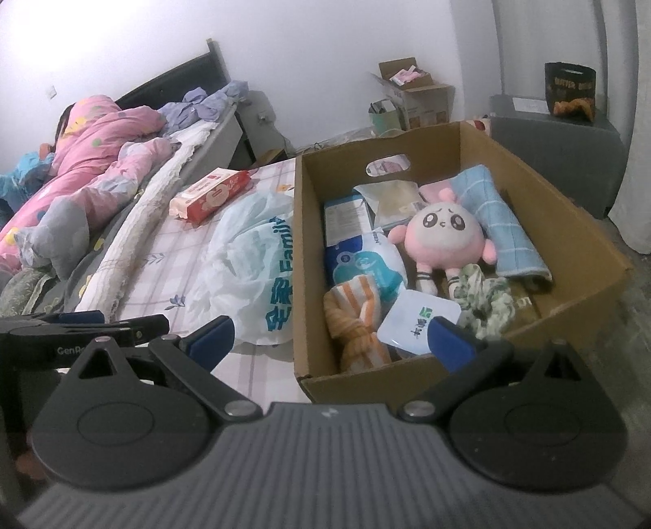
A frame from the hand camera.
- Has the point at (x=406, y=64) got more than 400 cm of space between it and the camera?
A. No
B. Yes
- A
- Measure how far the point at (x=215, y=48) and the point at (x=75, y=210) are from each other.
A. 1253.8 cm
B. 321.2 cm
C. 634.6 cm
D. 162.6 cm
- D
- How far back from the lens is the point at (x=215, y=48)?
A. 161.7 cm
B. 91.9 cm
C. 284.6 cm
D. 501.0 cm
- A
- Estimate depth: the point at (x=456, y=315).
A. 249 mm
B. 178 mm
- A
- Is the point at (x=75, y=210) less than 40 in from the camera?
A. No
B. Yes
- B
